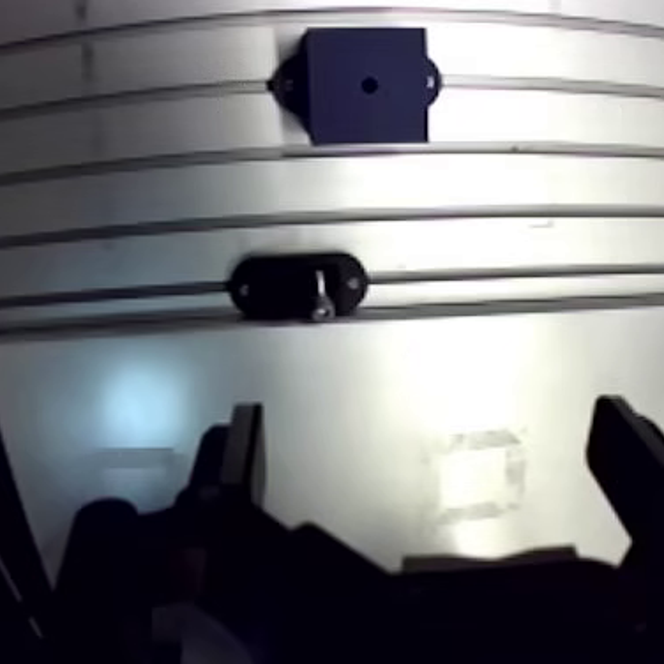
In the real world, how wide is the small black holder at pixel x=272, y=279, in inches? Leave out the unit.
2.0

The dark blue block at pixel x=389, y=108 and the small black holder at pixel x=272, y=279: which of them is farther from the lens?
small black holder

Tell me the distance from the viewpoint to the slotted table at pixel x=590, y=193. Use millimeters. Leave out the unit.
498

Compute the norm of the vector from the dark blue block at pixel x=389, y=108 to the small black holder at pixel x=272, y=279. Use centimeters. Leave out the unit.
16.3

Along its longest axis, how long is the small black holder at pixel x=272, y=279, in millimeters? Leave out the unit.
109

